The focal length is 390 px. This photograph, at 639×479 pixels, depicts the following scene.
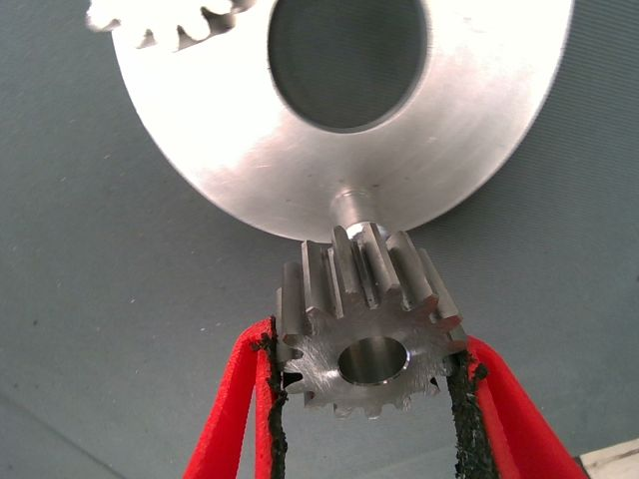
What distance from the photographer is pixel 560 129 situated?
140 millimetres

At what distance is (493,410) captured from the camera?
0.073 meters

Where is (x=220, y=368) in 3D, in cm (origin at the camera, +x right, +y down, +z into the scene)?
(-5.2, 6.2, 19.0)

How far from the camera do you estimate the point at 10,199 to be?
138mm

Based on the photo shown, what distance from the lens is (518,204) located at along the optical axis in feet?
0.509

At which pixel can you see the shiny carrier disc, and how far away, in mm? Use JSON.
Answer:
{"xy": [480, 150], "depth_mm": 133}

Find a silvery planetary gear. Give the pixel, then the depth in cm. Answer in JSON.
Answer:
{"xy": [366, 322], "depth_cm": 7.6}

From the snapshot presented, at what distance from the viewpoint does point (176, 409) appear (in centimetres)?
20.4

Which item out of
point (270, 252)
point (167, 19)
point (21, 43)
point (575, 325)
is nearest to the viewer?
point (167, 19)

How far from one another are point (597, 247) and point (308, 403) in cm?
15.2

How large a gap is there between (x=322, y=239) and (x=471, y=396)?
83 mm

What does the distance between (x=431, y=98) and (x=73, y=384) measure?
206 mm

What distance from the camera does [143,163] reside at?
0.442ft

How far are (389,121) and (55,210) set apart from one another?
12.5cm

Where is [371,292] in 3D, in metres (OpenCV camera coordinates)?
(0.009, 0.010, 0.077)

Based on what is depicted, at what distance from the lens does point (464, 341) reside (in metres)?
0.081

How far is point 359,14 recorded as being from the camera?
11.6 cm

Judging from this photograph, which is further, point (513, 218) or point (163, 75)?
point (513, 218)

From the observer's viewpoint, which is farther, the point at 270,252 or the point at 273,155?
the point at 270,252
